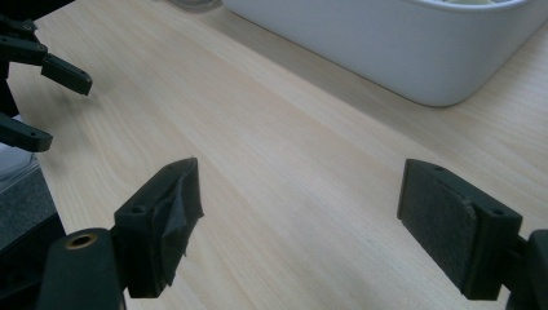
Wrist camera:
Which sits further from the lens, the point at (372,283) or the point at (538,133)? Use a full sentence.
Looking at the point at (538,133) and the point at (372,283), the one further back is the point at (538,133).

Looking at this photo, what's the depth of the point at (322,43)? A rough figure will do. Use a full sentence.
From the lens, the point at (322,43) is about 24 cm away.

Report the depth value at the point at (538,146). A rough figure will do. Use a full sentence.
From where the picture was taken, the point at (538,146) is about 17 cm away.

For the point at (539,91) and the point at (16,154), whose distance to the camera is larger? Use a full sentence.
For the point at (539,91) versus the point at (16,154), the deeper object is the point at (16,154).

